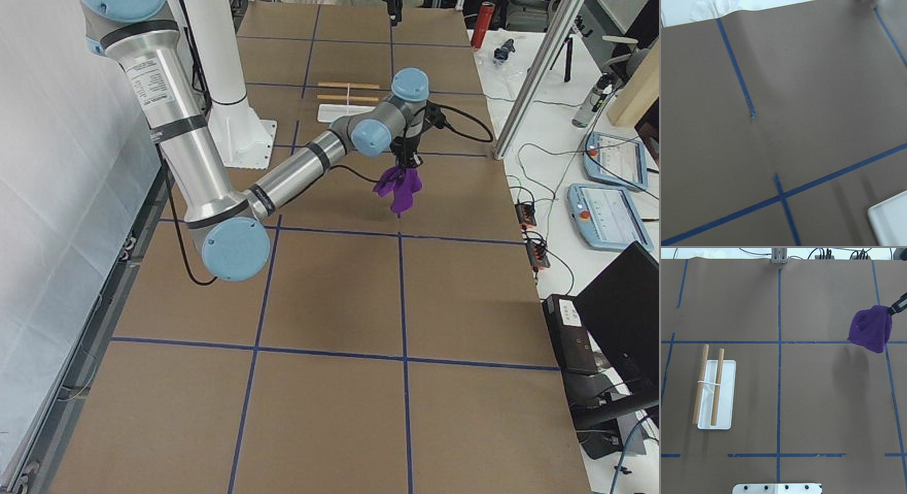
1. Estimate how far from the lens the base plate at (903,220) is. Reply in plain English.
It's roughly 461 mm from the lens.
2. Please tell me the depth of pixel (703,60) as seen from the camera. Reply in plain English.
Roughly 474 mm from the viewpoint.
3. Which is at less depth: pixel (843,9) or pixel (810,193)? Reply in plain English.
The closer one is pixel (810,193).
4. Which is closer to where the photo was taken from, pixel (903,84) or pixel (752,169)? Reply in plain English.
Pixel (752,169) is closer to the camera.
5. How far does pixel (794,207) lie from the point of view of this shot? Reply in plain English.
Maybe 419 mm.
6. Is pixel (679,167) at less than 940 mm from the camera?
yes
